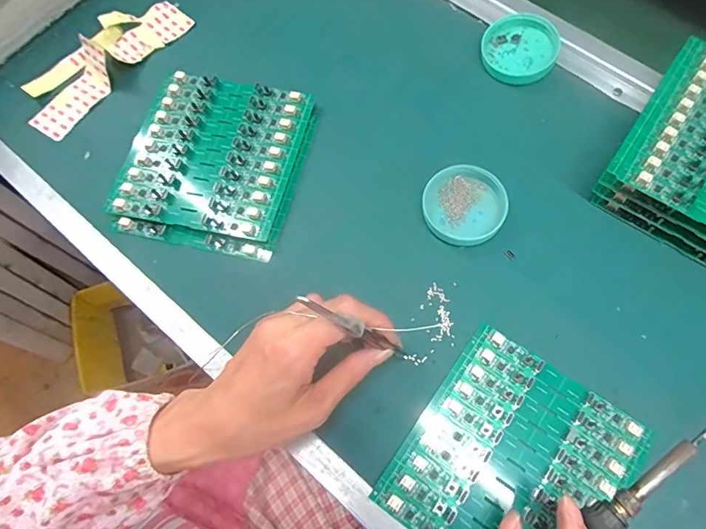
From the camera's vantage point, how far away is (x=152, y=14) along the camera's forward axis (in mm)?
462

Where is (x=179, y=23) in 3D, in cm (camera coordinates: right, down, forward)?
(-16.3, -23.3, 46.1)

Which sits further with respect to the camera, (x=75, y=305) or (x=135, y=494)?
(x=75, y=305)

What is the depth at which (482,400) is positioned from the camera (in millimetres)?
297

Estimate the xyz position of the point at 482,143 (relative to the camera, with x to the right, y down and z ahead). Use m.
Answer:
(0.113, -0.104, 0.376)

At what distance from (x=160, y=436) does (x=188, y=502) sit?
0.208 meters

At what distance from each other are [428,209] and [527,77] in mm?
159

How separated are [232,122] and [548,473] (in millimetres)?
361

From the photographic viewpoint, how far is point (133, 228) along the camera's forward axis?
38.2cm

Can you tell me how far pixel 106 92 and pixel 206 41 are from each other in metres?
0.102

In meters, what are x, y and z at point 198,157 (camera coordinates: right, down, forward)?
(-0.123, -0.088, 0.388)

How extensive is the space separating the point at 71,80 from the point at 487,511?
498 mm

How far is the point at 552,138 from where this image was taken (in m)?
0.368

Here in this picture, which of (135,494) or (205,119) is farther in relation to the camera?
(205,119)

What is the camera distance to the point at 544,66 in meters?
0.382

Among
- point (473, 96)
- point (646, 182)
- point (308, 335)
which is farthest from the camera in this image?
point (473, 96)

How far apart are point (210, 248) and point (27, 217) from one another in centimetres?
71.3

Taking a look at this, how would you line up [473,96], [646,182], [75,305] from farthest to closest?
[75,305] > [473,96] > [646,182]

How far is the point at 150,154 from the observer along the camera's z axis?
39.1 cm

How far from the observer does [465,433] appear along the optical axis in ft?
0.951

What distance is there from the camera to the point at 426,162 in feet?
1.243

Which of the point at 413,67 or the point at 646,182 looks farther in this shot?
the point at 413,67

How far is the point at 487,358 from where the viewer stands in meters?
0.305
